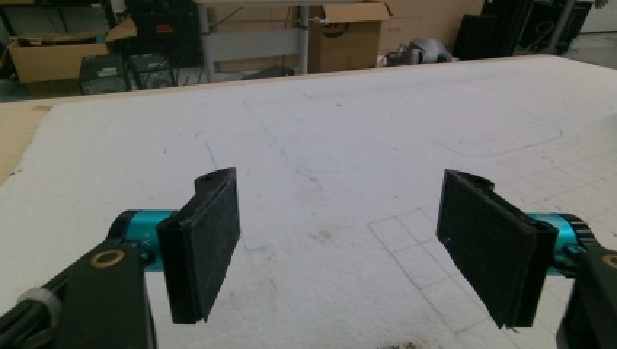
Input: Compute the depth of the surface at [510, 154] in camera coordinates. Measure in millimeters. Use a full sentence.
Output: In camera coordinates, the surface at [510, 154] has a depth of 265 mm.
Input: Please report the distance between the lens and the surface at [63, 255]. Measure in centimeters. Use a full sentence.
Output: The range from the camera to the surface at [63, 255] is 16 cm.
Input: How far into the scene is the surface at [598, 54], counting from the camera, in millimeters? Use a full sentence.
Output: From where the picture was taken, the surface at [598, 54] is about 3095 mm away.
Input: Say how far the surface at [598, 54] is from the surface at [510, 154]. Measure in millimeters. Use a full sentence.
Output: The segment joining the surface at [598, 54] and the surface at [510, 154] has a length of 4074 mm.
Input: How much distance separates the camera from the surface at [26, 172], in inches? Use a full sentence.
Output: Seen from the camera, the surface at [26, 172] lies at a depth of 9 in.
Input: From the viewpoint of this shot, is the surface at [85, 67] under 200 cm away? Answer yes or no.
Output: yes
